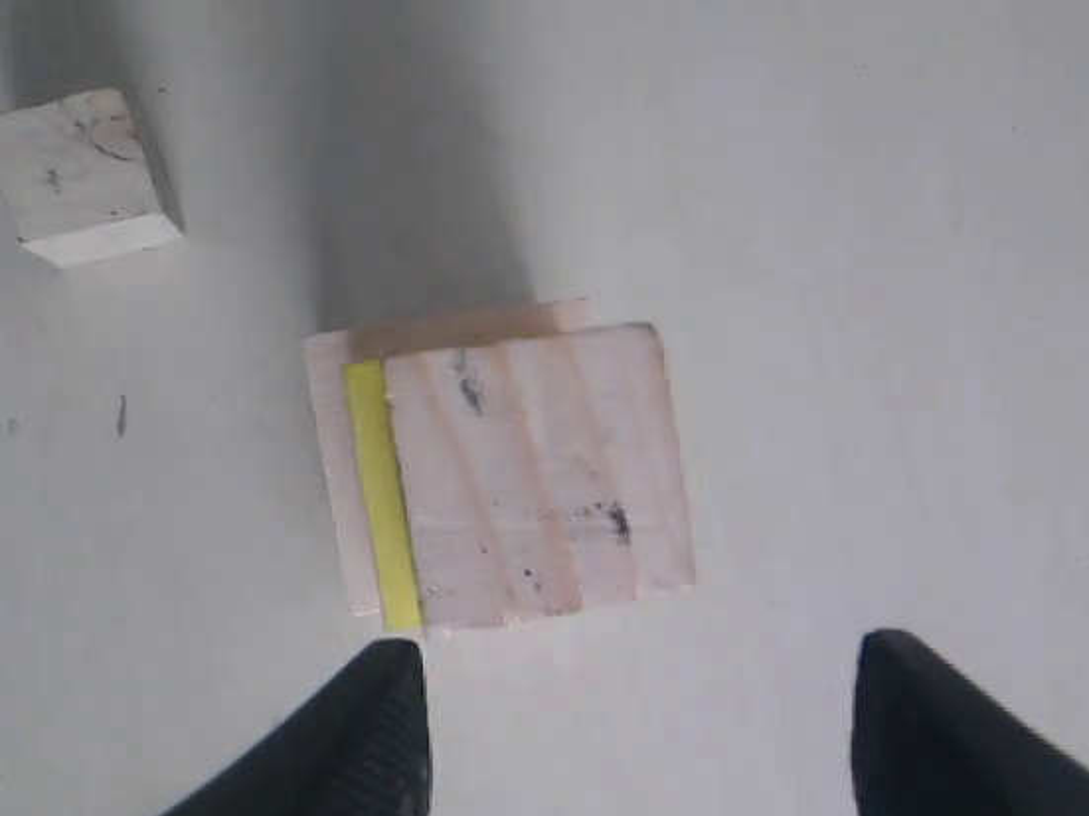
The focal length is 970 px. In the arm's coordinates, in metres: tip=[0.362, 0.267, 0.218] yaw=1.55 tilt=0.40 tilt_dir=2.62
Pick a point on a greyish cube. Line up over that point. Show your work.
Greyish cube: pixel (538, 475)
Going straight down, the gripper lands at: (568, 617)
Error right in the picture ≈ -0.006 m
Error up in the picture ≈ 0.026 m
Picture right, in the arm's axes = (cos(yaw), sin(yaw)) = (cos(1.55), sin(1.55)) = (0.021, 1.000)
Picture up, in the arm's axes = (-sin(yaw), cos(yaw)) = (-1.000, 0.021)
Move = error right × picture right + error up × picture up = -0.006 × (0.021, 1.000) + 0.026 × (-1.000, 0.021) = (-0.026, -0.005) m
Goal = tip + move = (0.362, 0.267) + (-0.026, -0.005) = (0.336, 0.262) m
Distance to move = √((-0.026)² + (-0.005)²) = 0.026 m
Lined up to begin with (within 0.02 m)? 0.026 ≥ 0.02, so no
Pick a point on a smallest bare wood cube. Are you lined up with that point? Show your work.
Smallest bare wood cube: pixel (82, 174)
Going straight down, the gripper lands at: (568, 617)
Error right in the picture ≈ -0.129 m
Error up in the picture ≈ 0.109 m
Picture right, in the arm's axes = (cos(yaw), sin(yaw)) = (cos(1.55), sin(1.55)) = (0.021, 1.000)
Picture up, in the arm's axes = (-sin(yaw), cos(yaw)) = (-1.000, 0.021)
Move = error right × picture right + error up × picture up = -0.129 × (0.021, 1.000) + 0.109 × (-1.000, 0.021) = (-0.112, -0.127) m
Goal = tip + move = (0.362, 0.267) + (-0.112, -0.127) = (0.250, 0.140) m
Distance to move = √((-0.112)² + (-0.127)²) = 0.169 m
Lined up (within 0.02 m)? 0.169 ≥ 0.02, so no
